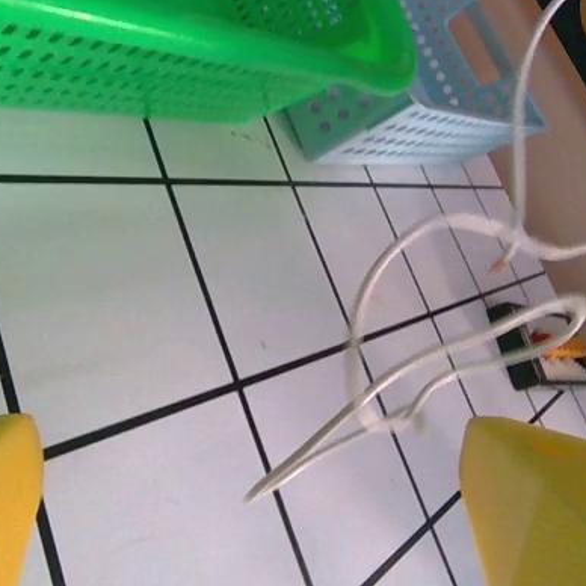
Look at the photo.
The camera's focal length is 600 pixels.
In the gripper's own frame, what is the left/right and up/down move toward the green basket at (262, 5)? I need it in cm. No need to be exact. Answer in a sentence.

In the gripper's own frame, pointing the fingers straight at the green basket at (262, 5) calls for a shift of 1 centimeter to the right and 3 centimeters up.

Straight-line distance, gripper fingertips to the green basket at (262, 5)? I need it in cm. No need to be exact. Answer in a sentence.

The green basket at (262, 5) sits 31 centimeters from the gripper's fingertips.

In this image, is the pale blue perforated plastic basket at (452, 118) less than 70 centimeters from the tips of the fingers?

Yes

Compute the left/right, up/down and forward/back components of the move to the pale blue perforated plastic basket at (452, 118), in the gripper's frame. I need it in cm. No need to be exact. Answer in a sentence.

The fingertips will meet the pale blue perforated plastic basket at (452, 118) after a gripper-frame move of 13 centimeters to the right, 3 centimeters down and 31 centimeters forward.

